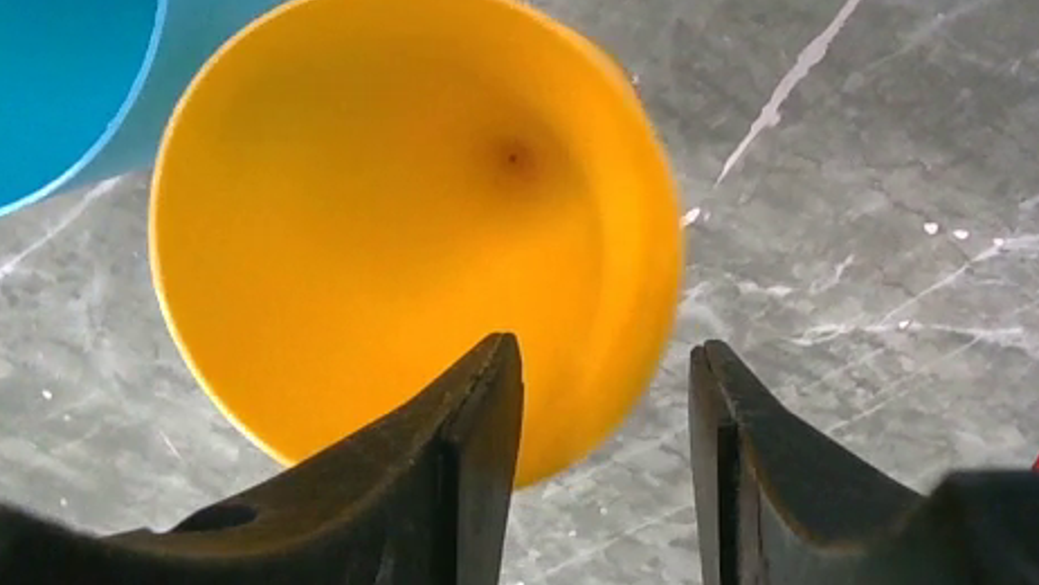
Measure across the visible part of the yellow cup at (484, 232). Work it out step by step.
Real size ≈ 8.2 cm
Edge pixels: (151, 200), (681, 251)
Size in the image = √((681 − 151)² + (251 − 200)²) = 532 px
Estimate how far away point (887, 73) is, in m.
0.290
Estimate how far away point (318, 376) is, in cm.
15.8
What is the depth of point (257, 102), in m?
0.141
